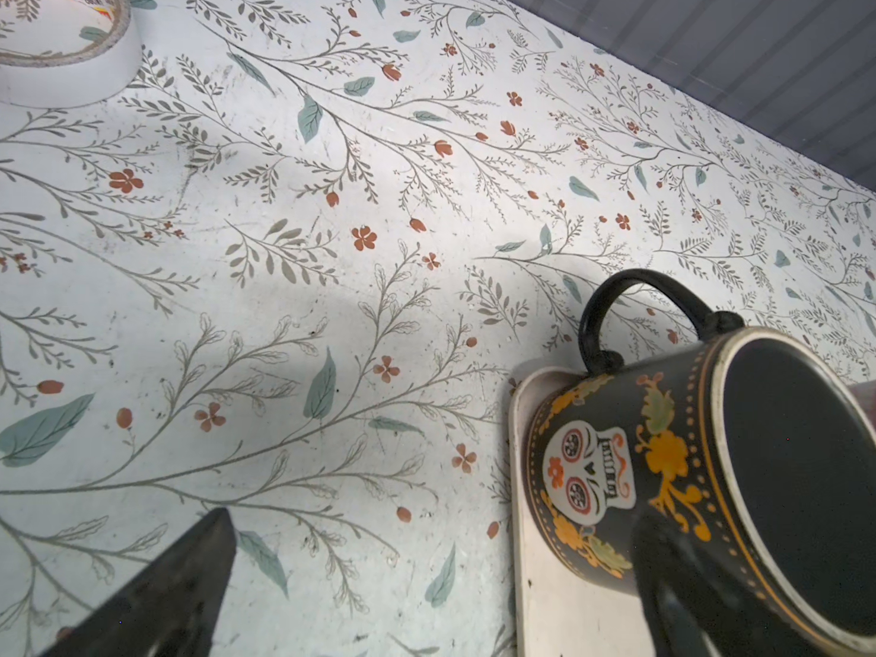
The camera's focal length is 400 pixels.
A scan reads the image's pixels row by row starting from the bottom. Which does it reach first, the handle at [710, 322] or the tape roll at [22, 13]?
The handle

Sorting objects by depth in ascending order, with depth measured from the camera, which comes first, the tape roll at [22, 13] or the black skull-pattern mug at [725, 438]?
The black skull-pattern mug

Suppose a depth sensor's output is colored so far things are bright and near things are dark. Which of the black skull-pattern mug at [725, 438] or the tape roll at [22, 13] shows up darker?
The black skull-pattern mug

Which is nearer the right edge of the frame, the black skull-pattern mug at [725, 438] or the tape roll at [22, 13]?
The black skull-pattern mug

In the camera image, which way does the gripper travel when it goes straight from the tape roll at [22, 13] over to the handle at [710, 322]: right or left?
Right

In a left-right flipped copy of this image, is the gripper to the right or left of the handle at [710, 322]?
Right

